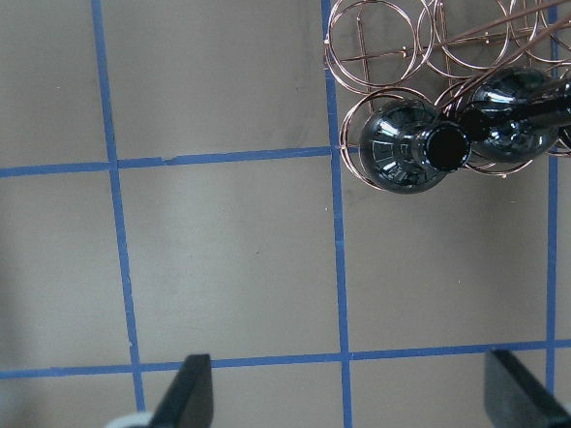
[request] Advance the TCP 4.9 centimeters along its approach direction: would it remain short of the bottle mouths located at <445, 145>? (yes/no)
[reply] Yes.
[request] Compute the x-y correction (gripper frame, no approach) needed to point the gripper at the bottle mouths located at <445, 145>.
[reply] Right 5.8 centimeters, up 7.8 centimeters.
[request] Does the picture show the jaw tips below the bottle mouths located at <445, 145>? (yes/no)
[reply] Yes.
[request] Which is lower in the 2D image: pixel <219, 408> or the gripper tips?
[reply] Pixel <219, 408>.
